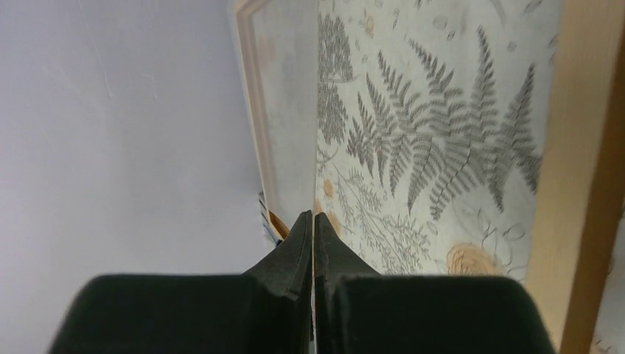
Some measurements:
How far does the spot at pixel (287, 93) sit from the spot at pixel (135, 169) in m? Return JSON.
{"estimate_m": 0.353}
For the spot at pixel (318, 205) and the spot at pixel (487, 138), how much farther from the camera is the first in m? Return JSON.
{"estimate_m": 0.213}
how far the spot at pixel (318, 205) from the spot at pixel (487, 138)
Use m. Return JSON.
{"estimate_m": 0.230}
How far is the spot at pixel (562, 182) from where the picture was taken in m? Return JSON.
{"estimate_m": 0.102}
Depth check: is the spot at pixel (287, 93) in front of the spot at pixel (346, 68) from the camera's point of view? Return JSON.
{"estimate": false}
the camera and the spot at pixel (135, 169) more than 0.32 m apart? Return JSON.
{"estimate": true}
